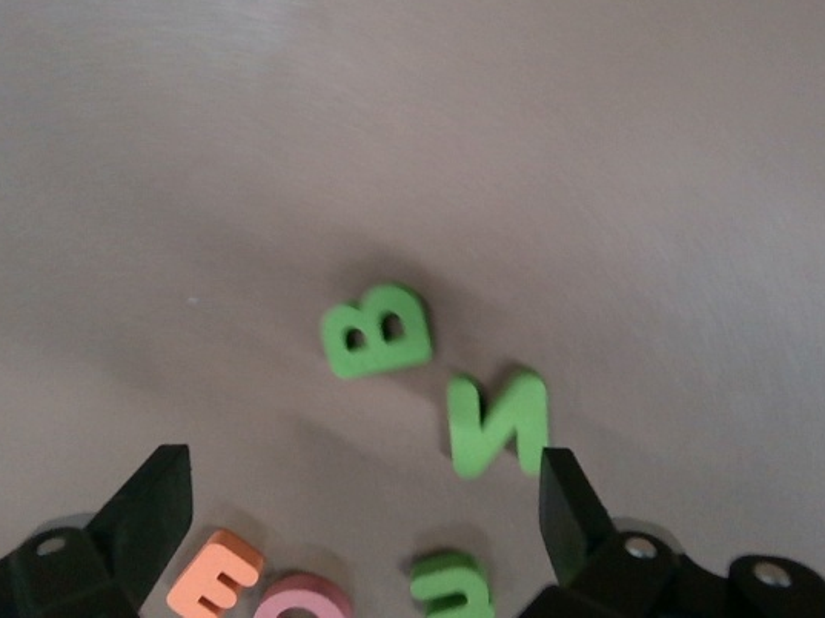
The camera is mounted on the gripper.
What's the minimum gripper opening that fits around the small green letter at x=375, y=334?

32 millimeters

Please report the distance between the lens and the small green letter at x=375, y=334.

179 millimeters

